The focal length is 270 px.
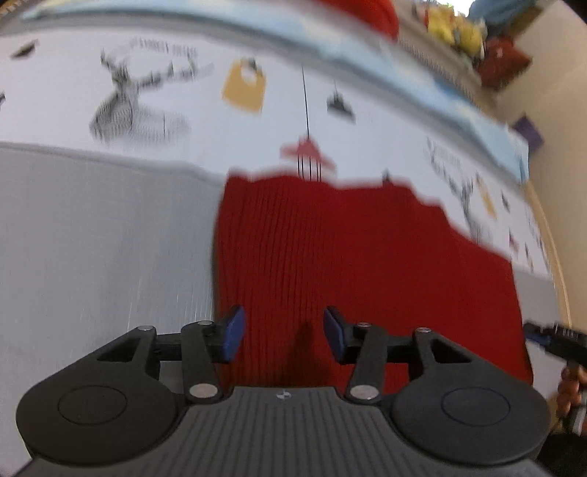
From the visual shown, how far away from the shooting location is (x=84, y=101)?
9.10 inches

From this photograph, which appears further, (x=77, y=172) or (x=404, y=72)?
(x=404, y=72)

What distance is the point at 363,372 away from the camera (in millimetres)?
70

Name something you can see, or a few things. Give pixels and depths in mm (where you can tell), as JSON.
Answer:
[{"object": "sheet", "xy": [92, 257], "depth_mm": 183}, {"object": "red knitted garment", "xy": [349, 257]}]

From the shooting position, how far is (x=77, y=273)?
173 millimetres

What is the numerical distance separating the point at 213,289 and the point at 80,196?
0.153 m

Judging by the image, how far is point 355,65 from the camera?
19.98 inches

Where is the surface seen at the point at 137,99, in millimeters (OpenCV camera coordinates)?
(-178, -179, 262)

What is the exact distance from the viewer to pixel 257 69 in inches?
14.58

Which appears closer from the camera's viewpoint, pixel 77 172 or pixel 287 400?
pixel 287 400

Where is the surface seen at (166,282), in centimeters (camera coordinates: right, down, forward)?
(-9.4, 2.8, 20.2)

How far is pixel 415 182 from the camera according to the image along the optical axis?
1.322ft

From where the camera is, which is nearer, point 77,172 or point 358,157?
point 77,172

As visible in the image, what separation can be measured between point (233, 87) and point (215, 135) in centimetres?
10.8

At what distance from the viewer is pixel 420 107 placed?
58.6 cm

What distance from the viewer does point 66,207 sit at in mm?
187

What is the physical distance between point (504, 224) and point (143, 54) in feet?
2.731

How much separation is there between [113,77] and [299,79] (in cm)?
29.7
